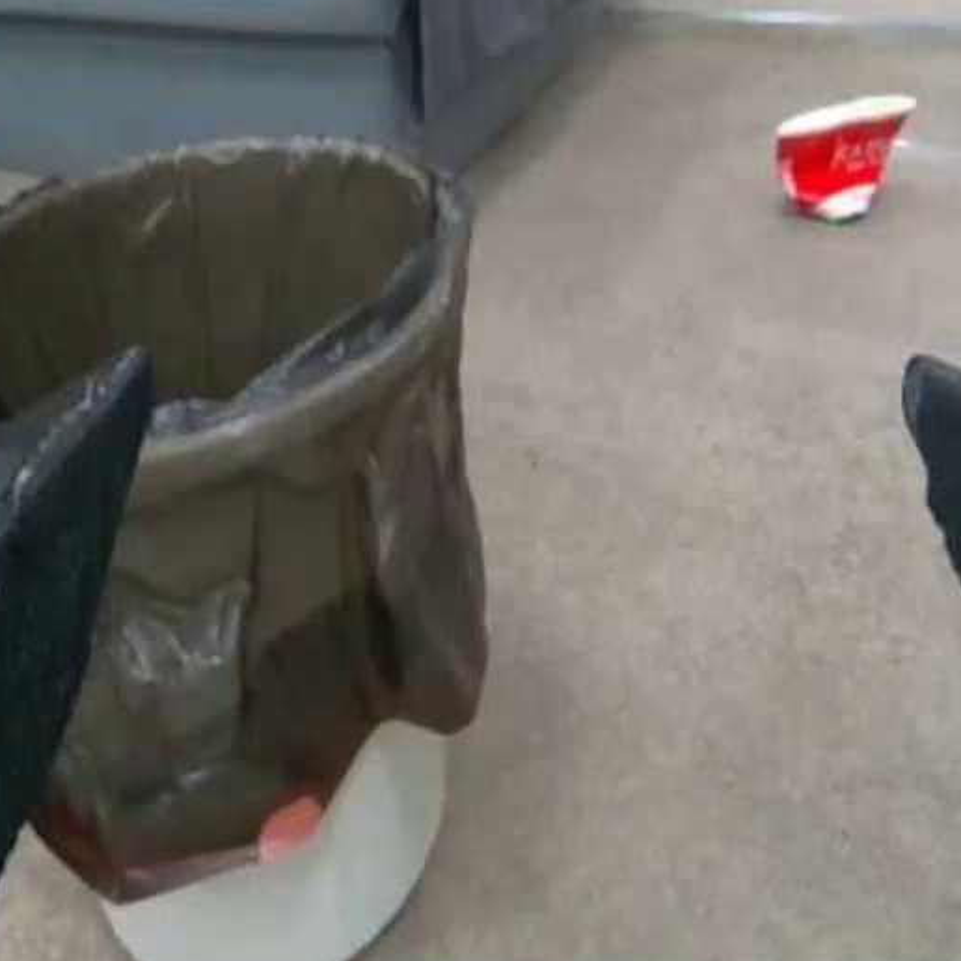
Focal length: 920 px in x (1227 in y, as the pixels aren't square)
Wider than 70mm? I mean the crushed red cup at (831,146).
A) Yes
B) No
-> A
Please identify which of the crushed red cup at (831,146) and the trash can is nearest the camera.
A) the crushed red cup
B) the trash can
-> B
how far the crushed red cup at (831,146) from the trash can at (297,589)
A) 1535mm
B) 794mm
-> B
